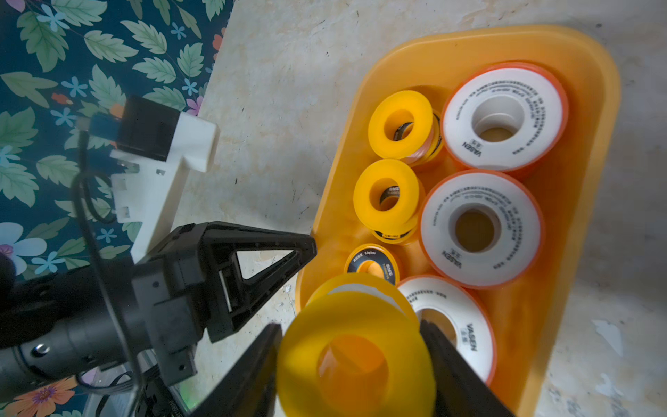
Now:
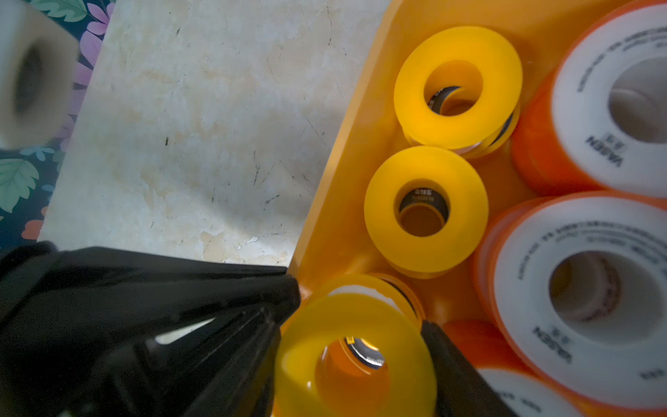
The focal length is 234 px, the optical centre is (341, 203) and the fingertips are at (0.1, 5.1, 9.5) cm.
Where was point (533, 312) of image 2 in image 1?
[441, 243]
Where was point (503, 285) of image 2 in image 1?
[425, 230]
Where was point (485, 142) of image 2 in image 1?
[426, 154]
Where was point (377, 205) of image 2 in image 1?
[359, 196]
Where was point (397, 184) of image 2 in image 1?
[370, 183]
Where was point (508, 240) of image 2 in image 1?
[426, 205]
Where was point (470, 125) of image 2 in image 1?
[408, 144]
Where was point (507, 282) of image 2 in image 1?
[427, 228]
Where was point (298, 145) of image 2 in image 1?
[320, 172]
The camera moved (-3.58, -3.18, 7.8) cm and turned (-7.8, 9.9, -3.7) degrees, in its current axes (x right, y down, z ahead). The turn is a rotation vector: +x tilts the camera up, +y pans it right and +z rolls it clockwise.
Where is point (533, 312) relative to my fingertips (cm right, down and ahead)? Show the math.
In image 1: (441, 243)
Lens distortion: small
With the camera's turn undone = (441, 243) rotated by (7.8, -9.9, 3.7) degrees = (393, 214)
Shift in x = 393 - 533 = -140 px
Pixels from centre = 393 - 341 = 52 px
Depth = (focal length × move right - pixels from centre × move ahead) / shift = (234 × (-3.58) - 52 × 7.8) / (-140) = (-837.72 - 405.6) / (-140) = -1243.32 / (-140) = 8.9 cm
Right of the camera ≈ 7.3 cm
Down from the camera ≈ 3.9 cm
Offset = (right, down, depth) - fingertips = (7.3, 3.9, 8.9) - (0.1, 5.1, 9.5) = (7.2, -1.2, -0.6) cm
If I closed now, would that point be between the fingertips? no
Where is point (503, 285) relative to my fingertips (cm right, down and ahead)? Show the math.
In image 1: (425, 230)
Lens distortion: small
With the camera's turn undone = (425, 230) rotated by (7.8, -9.9, 3.7) degrees = (380, 201)
Shift in x = 380 - 503 = -123 px
Pixels from centre = 380 - 341 = 39 px
Depth = (focal length × move right - pixels from centre × move ahead) / shift = (234 × (-3.58) - 39 × 7.8) / (-123) = (-837.72 - 304.2) / (-123) = -1141.92 / (-123) = 9.3 cm
Right of the camera ≈ 6.4 cm
Down from the camera ≈ 3.0 cm
Offset = (right, down, depth) - fingertips = (6.4, 3.0, 9.3) - (0.1, 5.1, 9.5) = (6.3, -2.1, -0.2) cm
If I closed now, would that point be between the fingertips? no
